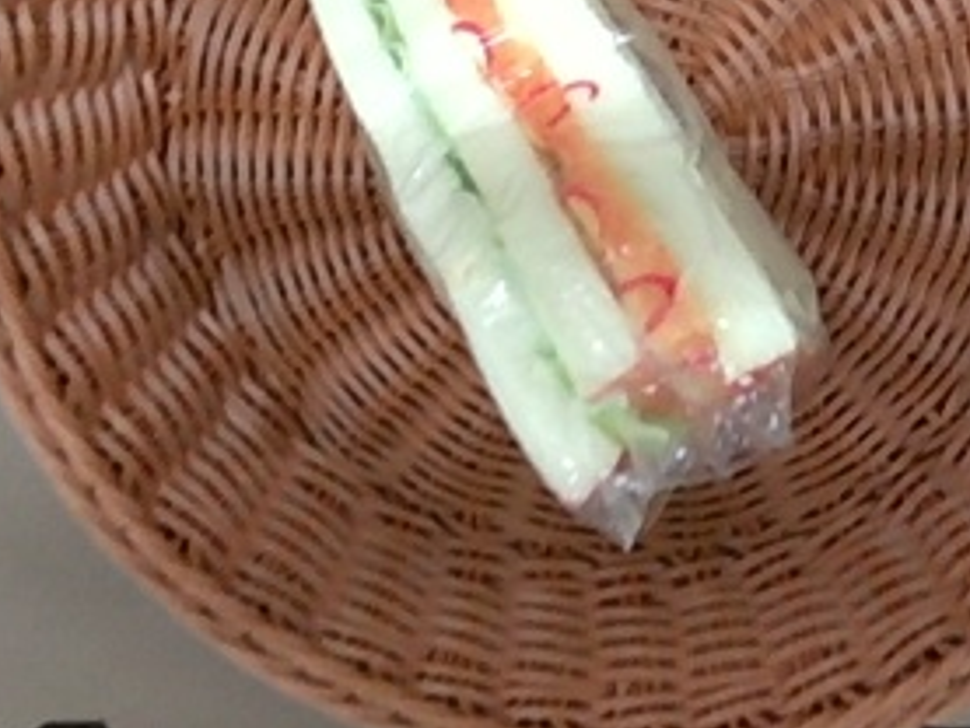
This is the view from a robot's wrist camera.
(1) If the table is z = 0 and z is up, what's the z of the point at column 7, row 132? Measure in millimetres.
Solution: Approximately 50 mm
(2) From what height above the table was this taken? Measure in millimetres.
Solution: Approximately 330 mm
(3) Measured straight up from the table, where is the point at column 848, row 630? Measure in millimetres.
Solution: Approximately 39 mm
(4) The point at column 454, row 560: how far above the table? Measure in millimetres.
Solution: Approximately 19 mm
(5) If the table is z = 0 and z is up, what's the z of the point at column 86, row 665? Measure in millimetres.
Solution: Approximately 0 mm
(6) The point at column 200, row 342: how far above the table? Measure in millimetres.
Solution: Approximately 19 mm
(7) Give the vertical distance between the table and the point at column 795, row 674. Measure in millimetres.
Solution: Approximately 44 mm
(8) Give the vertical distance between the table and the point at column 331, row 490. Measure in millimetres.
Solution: Approximately 19 mm
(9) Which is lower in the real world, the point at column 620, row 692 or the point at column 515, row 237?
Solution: The point at column 620, row 692
